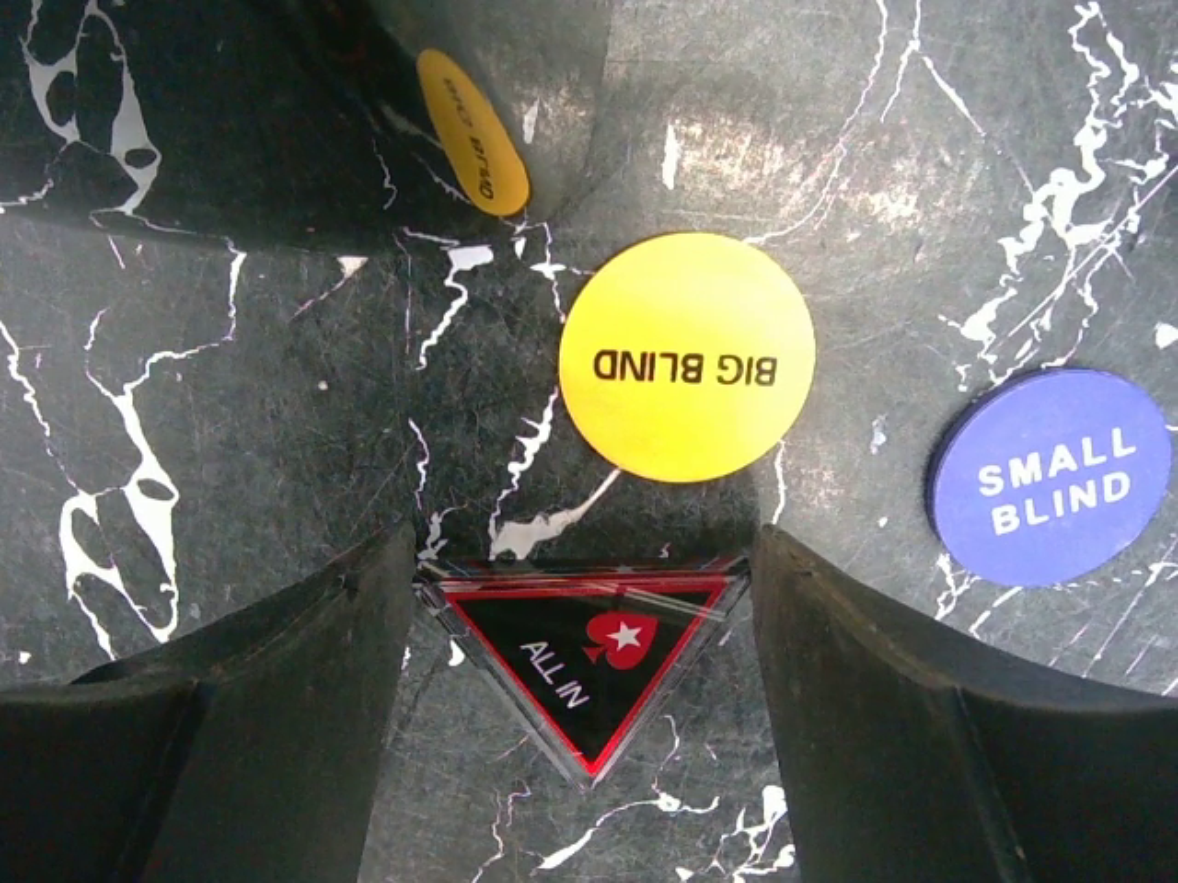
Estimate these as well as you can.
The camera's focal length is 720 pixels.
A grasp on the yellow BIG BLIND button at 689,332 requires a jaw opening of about 4.8 cm.
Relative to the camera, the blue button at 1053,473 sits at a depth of 14.5 cm.
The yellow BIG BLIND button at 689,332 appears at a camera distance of 13.4 cm.
